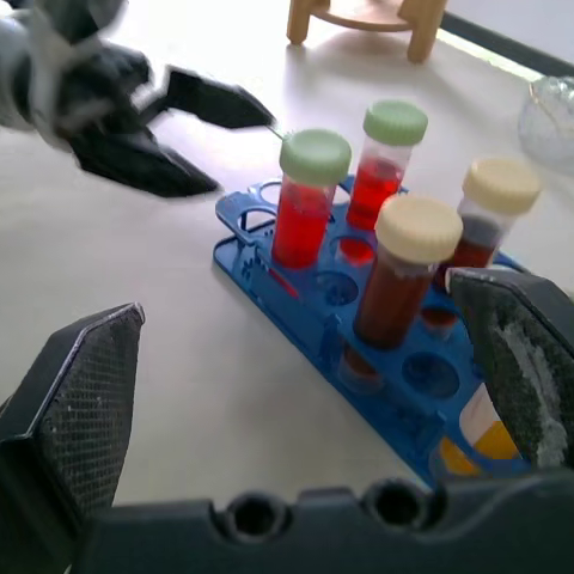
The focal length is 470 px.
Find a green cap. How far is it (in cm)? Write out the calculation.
Pixel: (391, 122)
Opposite edges: (364, 123), (427, 123)
Span in the image = 427 − 364 = 63 px
True span ≈ 3.3 cm
Depth = focal length × true span ÷ span in the image = 470 × 3.3 ÷ 63 = 24.6 cm
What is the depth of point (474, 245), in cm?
22.5
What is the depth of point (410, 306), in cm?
20.8
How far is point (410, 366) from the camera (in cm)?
22.9
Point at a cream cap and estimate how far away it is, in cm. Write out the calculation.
Pixel: (504, 185)
Opposite edges: (469, 171), (536, 198)
Span in the image = √((536 − 469)² + (198 − 171)²) = 72 px
True span ≈ 3.1 cm
Depth = focal length × true span ÷ span in the image = 470 × 3.1 ÷ 72 = 20.2 cm
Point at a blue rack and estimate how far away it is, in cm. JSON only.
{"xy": [410, 425], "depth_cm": 22.7}
